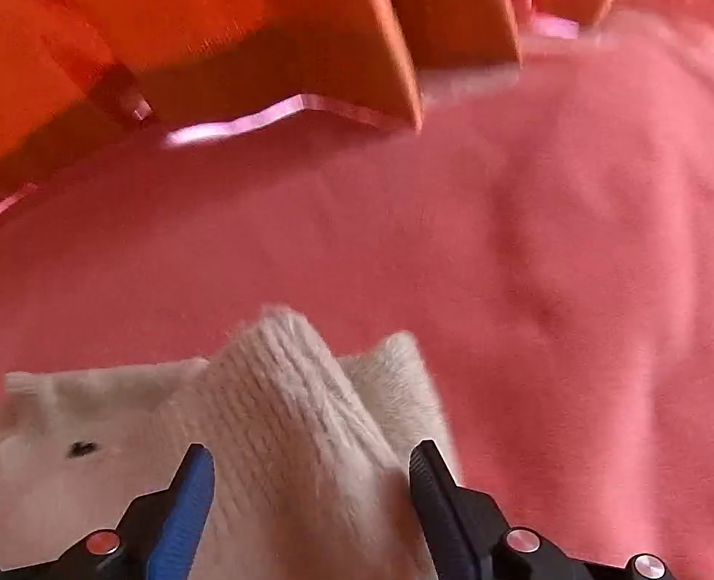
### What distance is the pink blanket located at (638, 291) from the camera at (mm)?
Roughly 163 mm.

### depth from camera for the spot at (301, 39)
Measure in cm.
Roughly 27.4 cm.

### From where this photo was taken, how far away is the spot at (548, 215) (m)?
Roughly 0.196 m.

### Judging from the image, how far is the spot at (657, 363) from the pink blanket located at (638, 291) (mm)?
Roughly 33 mm.

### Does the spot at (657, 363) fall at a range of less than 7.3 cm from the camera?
No.

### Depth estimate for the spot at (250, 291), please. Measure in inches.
Roughly 8.3 in.

